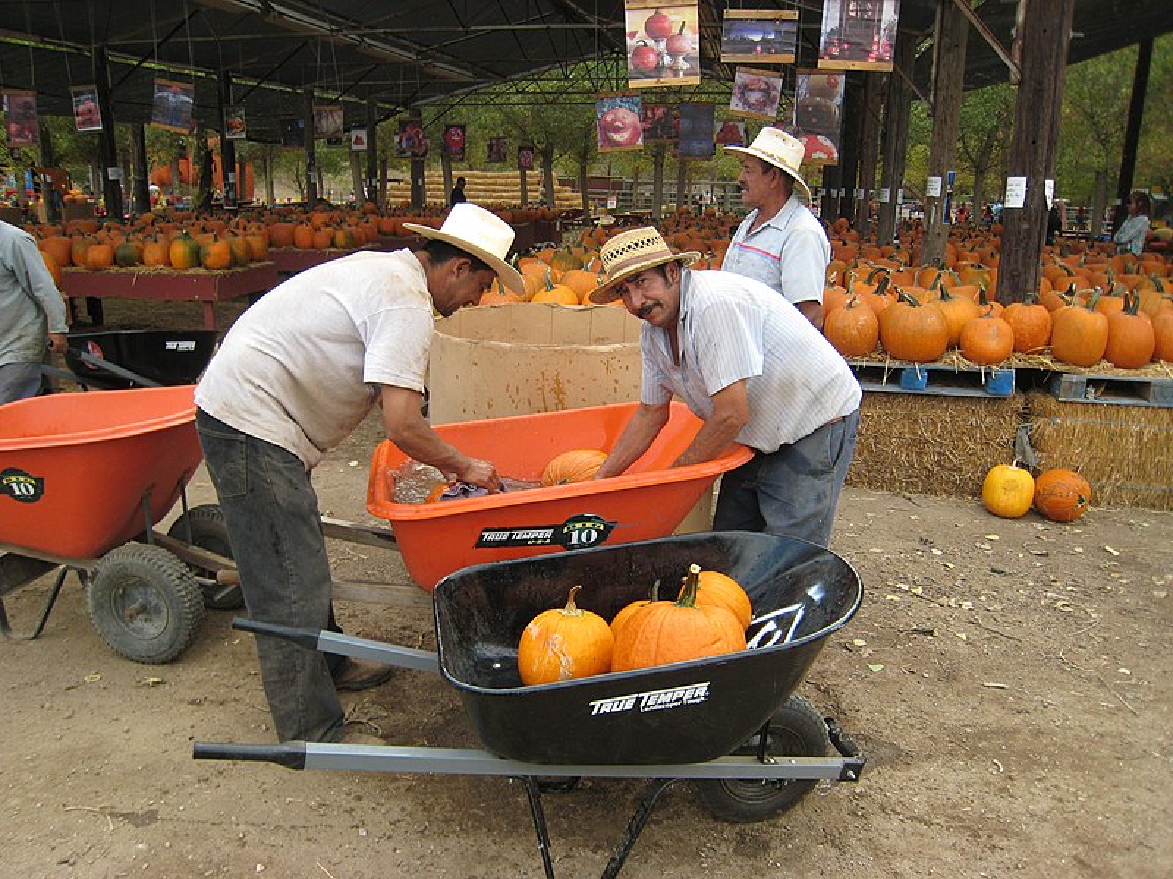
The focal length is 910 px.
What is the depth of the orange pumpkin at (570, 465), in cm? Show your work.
Edges: (543, 471), (604, 461)
Real size ≈ 23.6 cm
Size in the image = √((604 − 543)² + (471 − 461)²) = 62 px
Distance = focal length × real size ÷ size in the image = 910 × 23.6 ÷ 62 = 346.4 cm
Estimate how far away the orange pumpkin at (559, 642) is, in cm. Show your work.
Edges: (574, 586), (574, 680)
Real size ≈ 24.1 cm
Size in the image = 680 − 586 = 94 px
Distance = focal length × real size ÷ size in the image = 910 × 24.1 ÷ 94 = 233.3 cm
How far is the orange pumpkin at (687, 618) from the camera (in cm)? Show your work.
Edges: (611, 627), (745, 627)
Real size ≈ 33.4 cm
Size in the image = 745 − 611 = 134 px
Distance = focal length × real size ÷ size in the image = 910 × 33.4 ÷ 134 = 226.8 cm
